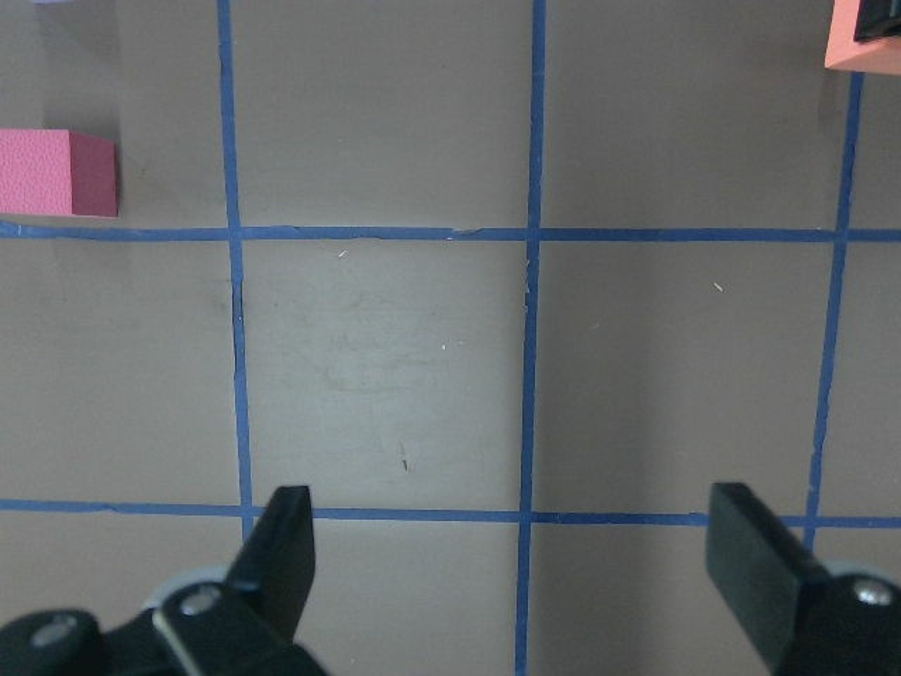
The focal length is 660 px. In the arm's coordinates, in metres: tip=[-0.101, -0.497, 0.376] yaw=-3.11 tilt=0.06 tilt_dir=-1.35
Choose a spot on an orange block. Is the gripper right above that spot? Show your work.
Orange block: at (846, 55)
Going straight down, the gripper lands at: (492, 316)
Error right in the picture ≈ 0.230 m
Error up in the picture ≈ 0.178 m
Picture right, in the arm's axes = (cos(yaw), sin(yaw)) = (cos(-3.11), sin(-3.11)) = (-1.000, -0.032)
Picture up, in the arm's axes = (-sin(yaw), cos(yaw)) = (0.032, -1.000)
Move = error right × picture right + error up × picture up = 0.230 × (-1.000, -0.032) + 0.178 × (0.032, -1.000) = (-0.224, -0.185) m
New position = tip + move = (-0.101, -0.497) + (-0.224, -0.185) = (-0.325, -0.682) m
Length of the move = √((-0.224)² + (-0.185)²) = 0.291 m
Lined up (within 0.02 m)? 0.291 ≥ 0.02, so no
